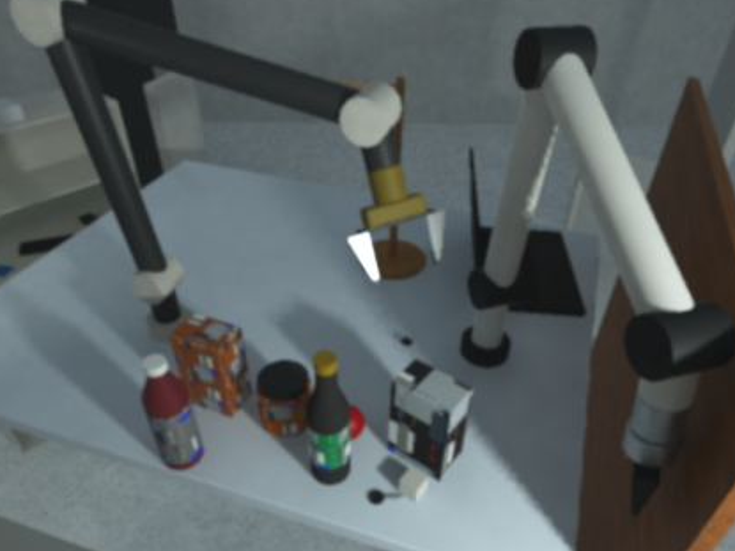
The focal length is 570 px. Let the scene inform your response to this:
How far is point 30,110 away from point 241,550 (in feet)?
4.406

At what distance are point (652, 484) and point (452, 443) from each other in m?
0.279

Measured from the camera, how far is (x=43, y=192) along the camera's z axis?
1654 millimetres

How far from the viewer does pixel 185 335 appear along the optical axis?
2.852 feet

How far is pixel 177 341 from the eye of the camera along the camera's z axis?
0.868 meters

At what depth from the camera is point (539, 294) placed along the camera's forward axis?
1.193m

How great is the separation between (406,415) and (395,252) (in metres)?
0.554

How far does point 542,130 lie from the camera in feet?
2.512

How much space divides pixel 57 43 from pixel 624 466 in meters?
1.045

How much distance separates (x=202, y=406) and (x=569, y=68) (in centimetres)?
73.7

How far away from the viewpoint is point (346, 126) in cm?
77.7

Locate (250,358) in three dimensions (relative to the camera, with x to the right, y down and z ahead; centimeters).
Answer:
(-21.4, 15.5, 104.4)

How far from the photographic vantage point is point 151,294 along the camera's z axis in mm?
1016

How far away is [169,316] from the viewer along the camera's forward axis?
1.062 metres

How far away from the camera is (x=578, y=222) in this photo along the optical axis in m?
2.045

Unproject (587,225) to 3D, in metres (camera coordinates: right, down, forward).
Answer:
(0.786, -0.174, 2.026)

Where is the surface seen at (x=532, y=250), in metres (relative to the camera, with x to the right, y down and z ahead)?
(0.389, -0.056, 1.336)
